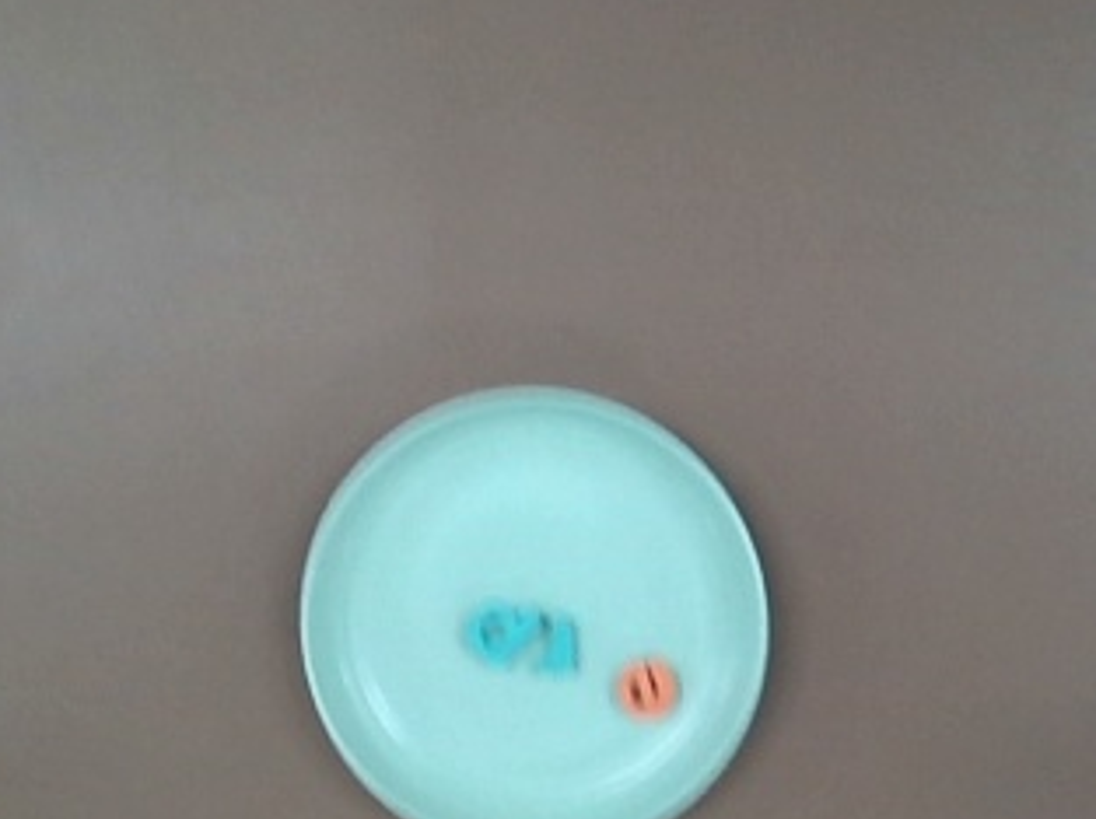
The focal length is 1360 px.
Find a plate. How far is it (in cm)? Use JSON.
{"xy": [533, 582], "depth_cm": 59.3}
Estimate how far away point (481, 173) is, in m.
0.587
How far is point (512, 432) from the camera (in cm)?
58.3
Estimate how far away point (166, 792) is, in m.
0.616
